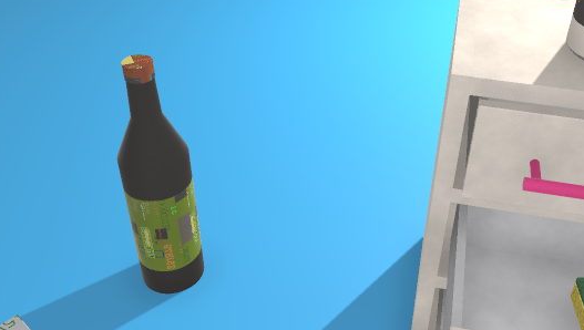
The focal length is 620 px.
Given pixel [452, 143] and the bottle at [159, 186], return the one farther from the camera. Checking pixel [452, 143] against the bottle at [159, 186], the farther from the camera turns out to be the bottle at [159, 186].
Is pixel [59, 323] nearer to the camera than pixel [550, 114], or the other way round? From the camera's viewpoint, the closer of pixel [550, 114] and pixel [59, 323] is pixel [550, 114].
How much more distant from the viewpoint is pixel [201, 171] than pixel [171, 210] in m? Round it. The front-to-back separation from pixel [171, 210] back to pixel [201, 171] is 0.27m.
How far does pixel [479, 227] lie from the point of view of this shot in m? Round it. The z-distance from the camera to pixel [479, 227] is 0.64m.
